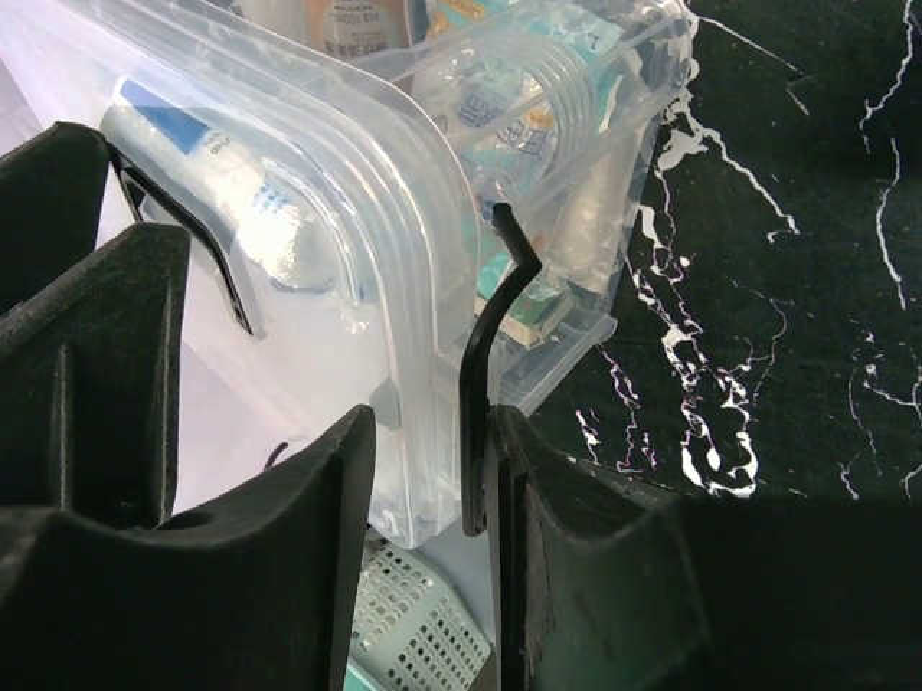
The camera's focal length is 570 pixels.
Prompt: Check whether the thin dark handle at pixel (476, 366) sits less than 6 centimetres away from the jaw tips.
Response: yes

